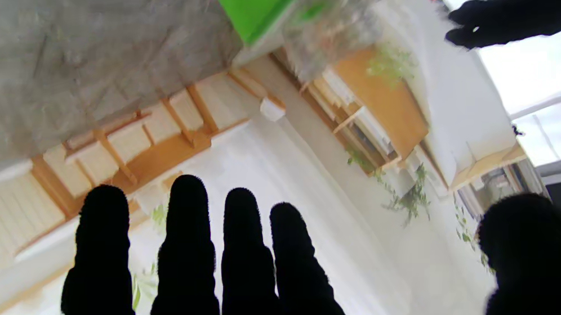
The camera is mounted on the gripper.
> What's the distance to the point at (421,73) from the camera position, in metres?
Depth: 0.814 metres.
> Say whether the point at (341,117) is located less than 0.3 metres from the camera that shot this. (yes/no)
No.
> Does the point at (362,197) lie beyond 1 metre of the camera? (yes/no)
No.
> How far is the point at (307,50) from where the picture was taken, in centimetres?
Somewhere near 15.0 centimetres.
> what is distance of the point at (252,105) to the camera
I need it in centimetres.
60.0 centimetres.
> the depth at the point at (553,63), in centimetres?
About 139.1 centimetres from the camera.
